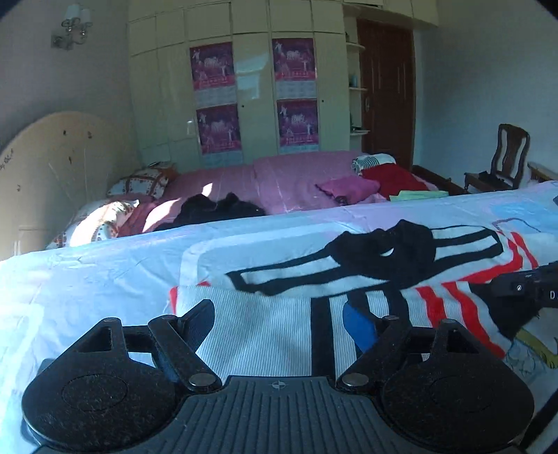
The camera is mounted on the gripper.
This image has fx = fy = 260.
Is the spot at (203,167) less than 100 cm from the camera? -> No
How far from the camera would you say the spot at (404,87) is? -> 257 cm or so.
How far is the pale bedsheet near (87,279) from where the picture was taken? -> Close to 29 cm.
